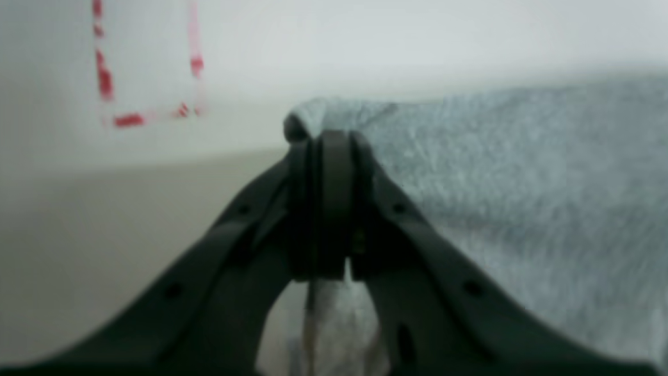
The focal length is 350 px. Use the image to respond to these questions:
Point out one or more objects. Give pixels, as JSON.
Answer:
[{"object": "T-shirt", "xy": [551, 184]}]

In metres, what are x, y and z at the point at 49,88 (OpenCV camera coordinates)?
(-0.236, -0.083, 0.279)

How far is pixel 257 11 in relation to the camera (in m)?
0.268

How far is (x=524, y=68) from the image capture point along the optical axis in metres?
0.234

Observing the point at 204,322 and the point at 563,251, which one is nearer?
the point at 204,322

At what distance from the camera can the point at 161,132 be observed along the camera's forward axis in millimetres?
262

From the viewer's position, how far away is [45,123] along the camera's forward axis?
274mm

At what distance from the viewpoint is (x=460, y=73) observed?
24.1 centimetres

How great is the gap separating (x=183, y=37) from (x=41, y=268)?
0.205 meters

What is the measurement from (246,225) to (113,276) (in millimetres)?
225

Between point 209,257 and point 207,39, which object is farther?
point 207,39

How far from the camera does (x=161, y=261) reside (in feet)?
0.801

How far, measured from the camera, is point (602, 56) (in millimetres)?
231

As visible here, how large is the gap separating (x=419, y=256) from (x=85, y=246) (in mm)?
273

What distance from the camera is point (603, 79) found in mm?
225

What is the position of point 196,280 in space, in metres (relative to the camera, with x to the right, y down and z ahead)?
(-0.025, 0.017, 0.064)

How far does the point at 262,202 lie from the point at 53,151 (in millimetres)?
277
